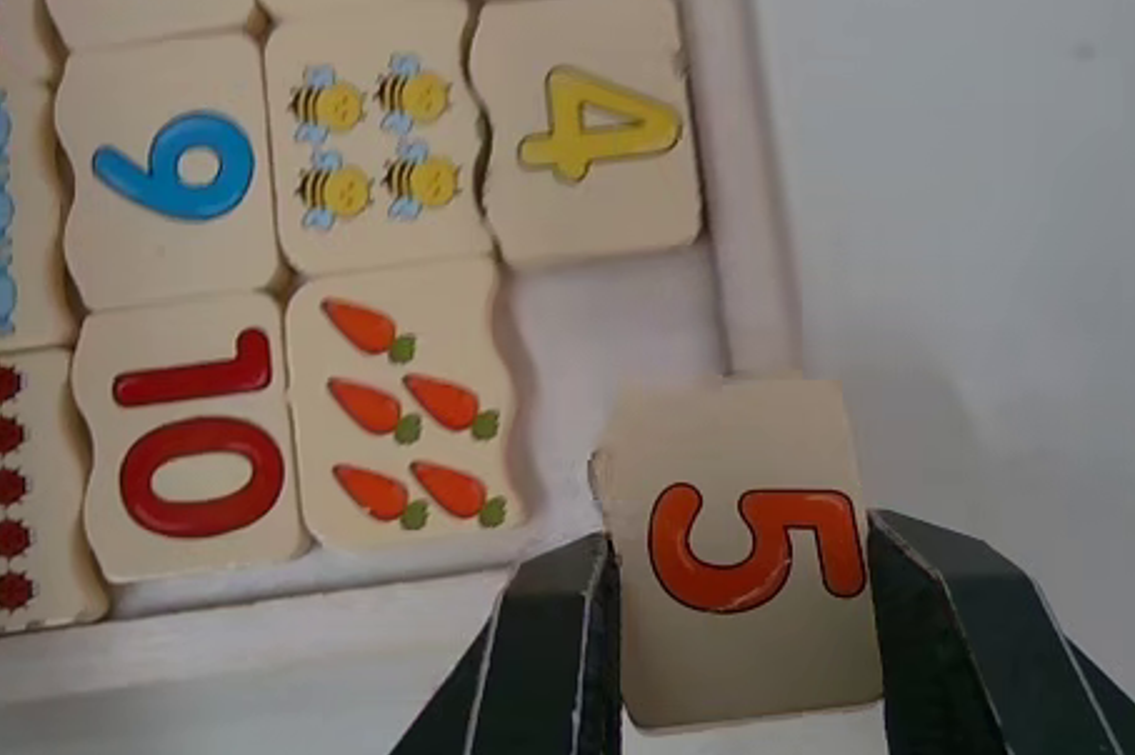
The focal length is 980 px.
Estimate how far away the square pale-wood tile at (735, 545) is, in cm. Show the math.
True size ≈ 3.5 cm
Edge pixels: (714, 380), (758, 717)
Apparent size = √((758 − 714)² + (717 − 380)²) = 340 px
Depth = focal length × true size ÷ apparent size = 980 × 3.5 ÷ 340 = 10.1 cm
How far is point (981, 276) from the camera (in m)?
0.128
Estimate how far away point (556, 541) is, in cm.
12.7
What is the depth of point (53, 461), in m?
0.126
